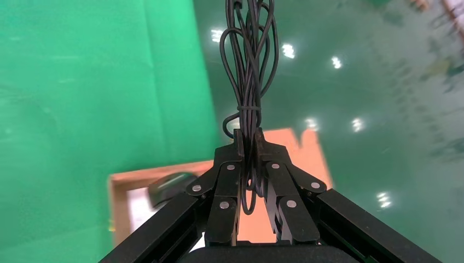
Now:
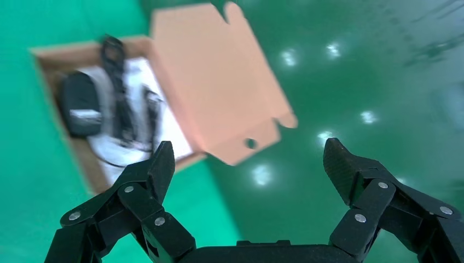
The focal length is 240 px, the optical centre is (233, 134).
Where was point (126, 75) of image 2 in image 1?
hidden
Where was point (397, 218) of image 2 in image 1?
on the gripper
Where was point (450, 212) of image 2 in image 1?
on the gripper
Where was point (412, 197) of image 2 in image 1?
on the gripper
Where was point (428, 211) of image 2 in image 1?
on the gripper
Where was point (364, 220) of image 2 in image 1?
on the gripper
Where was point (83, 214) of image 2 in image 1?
on the gripper
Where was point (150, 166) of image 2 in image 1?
on the gripper
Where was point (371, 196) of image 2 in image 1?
on the gripper
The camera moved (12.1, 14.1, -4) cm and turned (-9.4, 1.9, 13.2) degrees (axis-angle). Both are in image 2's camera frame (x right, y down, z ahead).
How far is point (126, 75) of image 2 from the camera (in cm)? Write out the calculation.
In image 1: hidden, so can't triangulate
Depth ≈ 45.2 cm
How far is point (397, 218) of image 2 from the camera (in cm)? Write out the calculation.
In image 1: it moves with the camera, so can't triangulate
Depth ≈ 9.6 cm
